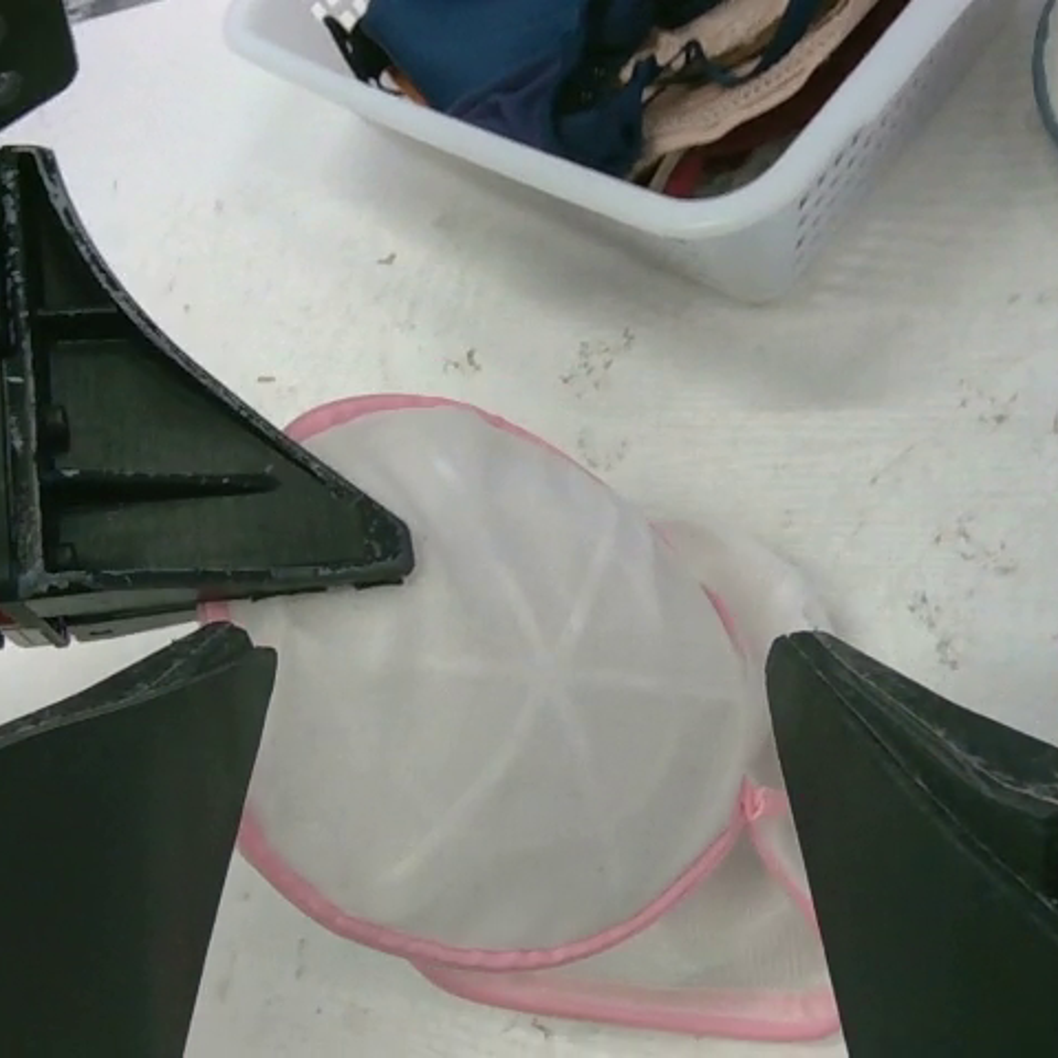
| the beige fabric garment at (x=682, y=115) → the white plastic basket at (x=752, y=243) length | 7.2 centimeters |
